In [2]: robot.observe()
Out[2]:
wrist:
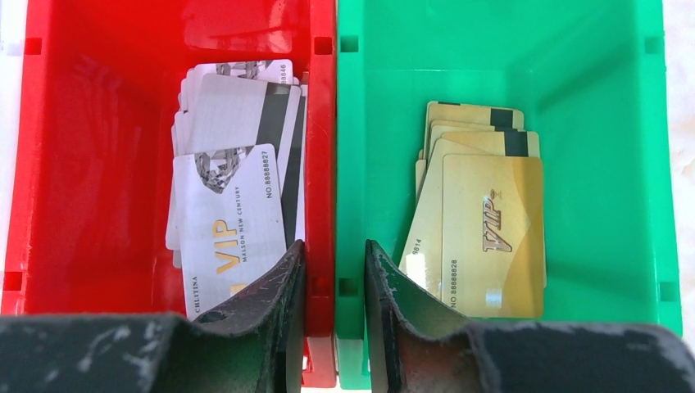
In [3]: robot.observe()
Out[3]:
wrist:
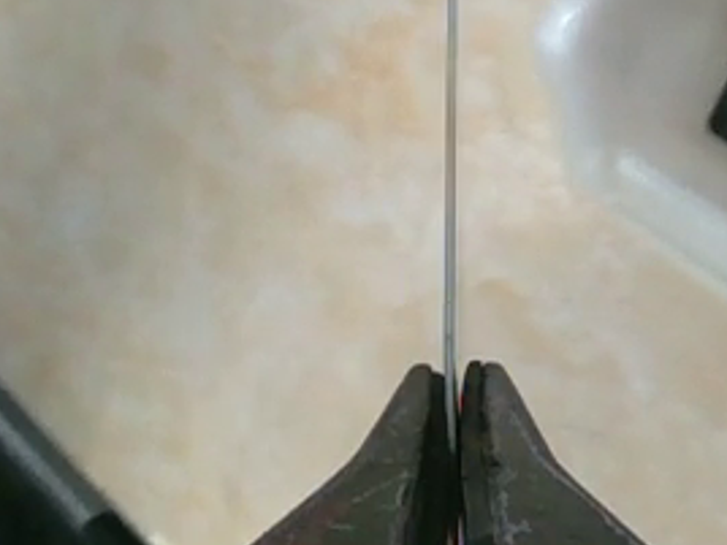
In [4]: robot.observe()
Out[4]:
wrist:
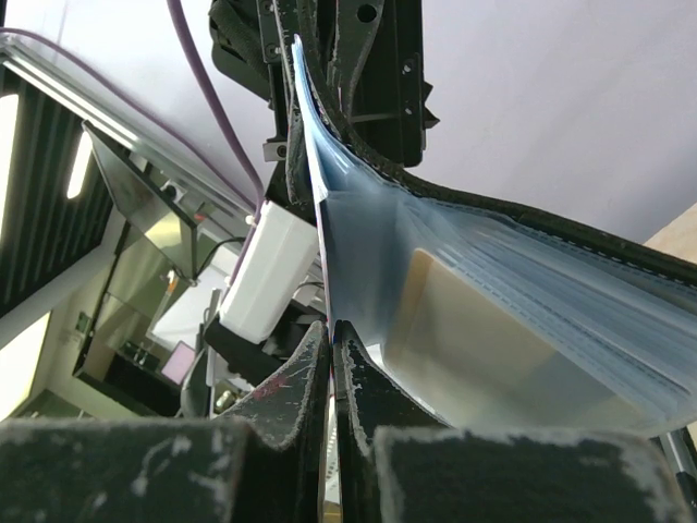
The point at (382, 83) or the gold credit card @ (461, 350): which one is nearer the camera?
gold credit card @ (461, 350)

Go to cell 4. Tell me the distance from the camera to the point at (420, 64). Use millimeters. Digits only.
209

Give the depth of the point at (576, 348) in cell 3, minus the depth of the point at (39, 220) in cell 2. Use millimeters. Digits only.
199

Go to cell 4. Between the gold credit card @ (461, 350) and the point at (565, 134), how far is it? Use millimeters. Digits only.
576

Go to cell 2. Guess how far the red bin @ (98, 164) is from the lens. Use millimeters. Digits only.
165

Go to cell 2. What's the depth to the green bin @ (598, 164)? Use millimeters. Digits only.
160

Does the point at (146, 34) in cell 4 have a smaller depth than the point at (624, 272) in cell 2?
no

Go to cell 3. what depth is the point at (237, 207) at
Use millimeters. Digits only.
421

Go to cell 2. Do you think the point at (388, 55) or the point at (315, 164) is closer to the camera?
point at (315, 164)

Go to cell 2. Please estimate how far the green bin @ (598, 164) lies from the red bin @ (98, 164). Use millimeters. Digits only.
231

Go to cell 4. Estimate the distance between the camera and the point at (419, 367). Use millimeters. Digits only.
143

